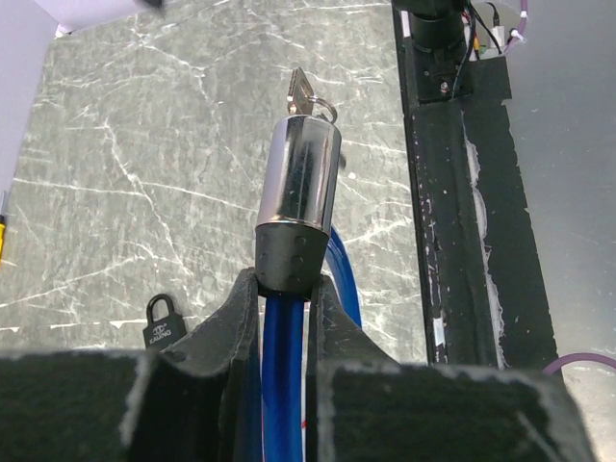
- Need depth of the spot at (533,94) from the camera. Measure in millimeters. Number only.
= 503
- Let me know the depth of the spot at (5,204). Measure in millimeters. Number only.
= 743
- Give an estimate of the distance between the spot at (539,44) and the spot at (5,204). Measure in millimeters. Number only.
= 887
